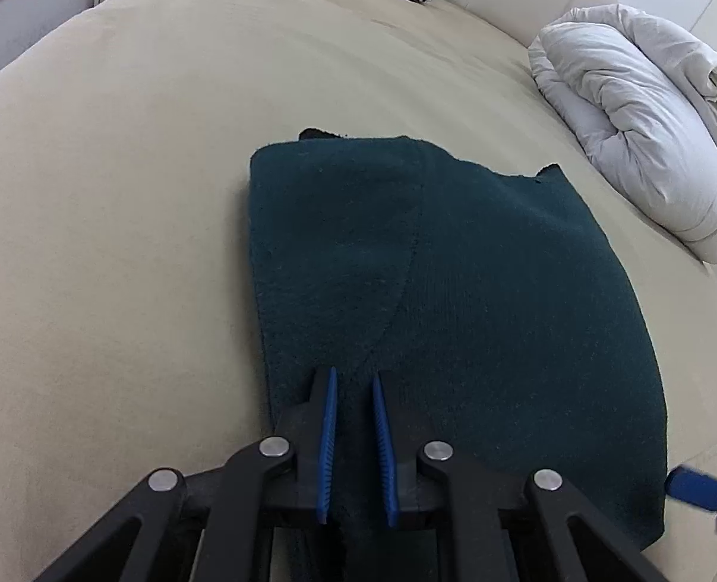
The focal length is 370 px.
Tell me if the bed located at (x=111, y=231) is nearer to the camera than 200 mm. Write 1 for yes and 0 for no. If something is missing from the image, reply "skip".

1

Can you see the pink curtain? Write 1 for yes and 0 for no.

0

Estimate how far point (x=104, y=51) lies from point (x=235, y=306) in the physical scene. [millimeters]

238 mm.

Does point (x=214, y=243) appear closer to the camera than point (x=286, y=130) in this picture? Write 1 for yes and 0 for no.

1

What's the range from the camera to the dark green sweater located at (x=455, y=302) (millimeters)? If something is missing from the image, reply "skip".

139 mm.

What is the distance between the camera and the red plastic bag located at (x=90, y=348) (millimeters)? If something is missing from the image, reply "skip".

skip

